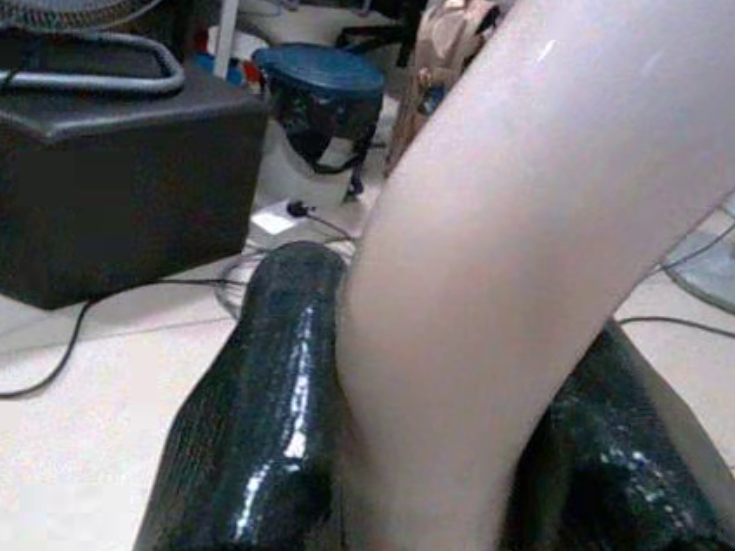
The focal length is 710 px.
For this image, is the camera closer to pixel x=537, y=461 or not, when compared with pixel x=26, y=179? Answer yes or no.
yes
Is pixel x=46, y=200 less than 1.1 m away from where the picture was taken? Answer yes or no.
yes
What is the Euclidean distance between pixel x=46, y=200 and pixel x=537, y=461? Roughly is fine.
A string stretched from pixel x=46, y=200 to pixel x=537, y=461 would measure 0.91 m.
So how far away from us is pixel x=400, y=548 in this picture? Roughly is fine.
Pixel x=400, y=548 lies at roughly 0.07 m from the camera.
